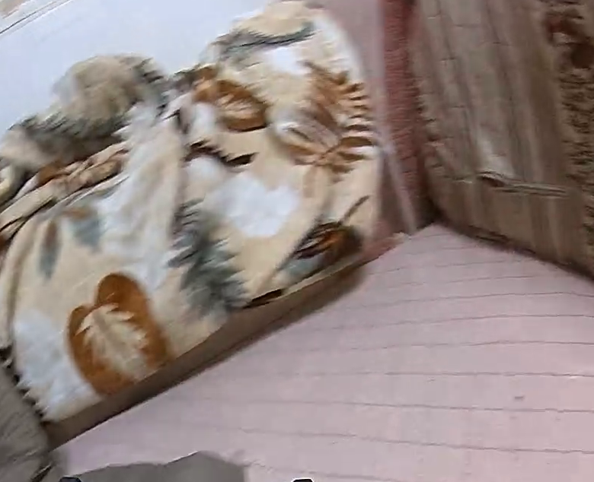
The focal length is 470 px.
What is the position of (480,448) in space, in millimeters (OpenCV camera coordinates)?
(133, 130, 281)

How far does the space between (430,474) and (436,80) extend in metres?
0.417

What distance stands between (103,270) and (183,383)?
0.149m

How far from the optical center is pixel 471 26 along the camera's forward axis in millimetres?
433

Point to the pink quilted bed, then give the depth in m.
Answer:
(459, 420), 0.311 m

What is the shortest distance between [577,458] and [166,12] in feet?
2.602

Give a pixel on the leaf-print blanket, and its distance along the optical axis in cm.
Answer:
(177, 207), 46.8 cm

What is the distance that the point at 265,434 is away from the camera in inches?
14.28

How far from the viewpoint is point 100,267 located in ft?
1.477

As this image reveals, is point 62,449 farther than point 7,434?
Yes

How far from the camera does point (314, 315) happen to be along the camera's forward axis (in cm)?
50.6

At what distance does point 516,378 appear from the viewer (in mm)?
328

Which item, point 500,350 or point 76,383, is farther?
point 76,383

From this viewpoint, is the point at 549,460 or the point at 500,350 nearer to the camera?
the point at 549,460

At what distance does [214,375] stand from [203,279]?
106 mm

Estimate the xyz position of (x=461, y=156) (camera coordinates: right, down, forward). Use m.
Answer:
(0.187, -0.103, 0.504)

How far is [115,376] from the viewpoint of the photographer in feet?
1.436

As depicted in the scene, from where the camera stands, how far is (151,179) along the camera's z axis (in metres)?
0.486

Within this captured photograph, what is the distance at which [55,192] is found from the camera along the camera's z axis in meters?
0.516
